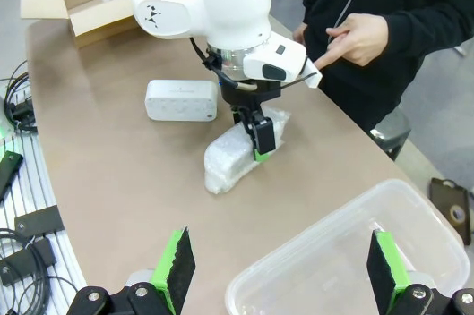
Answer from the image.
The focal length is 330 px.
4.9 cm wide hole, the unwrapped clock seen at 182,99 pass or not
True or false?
false
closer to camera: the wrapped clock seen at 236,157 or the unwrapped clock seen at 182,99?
the wrapped clock
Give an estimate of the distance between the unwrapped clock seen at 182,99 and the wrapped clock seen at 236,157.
16.5 cm
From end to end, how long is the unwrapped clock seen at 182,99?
13.6 cm
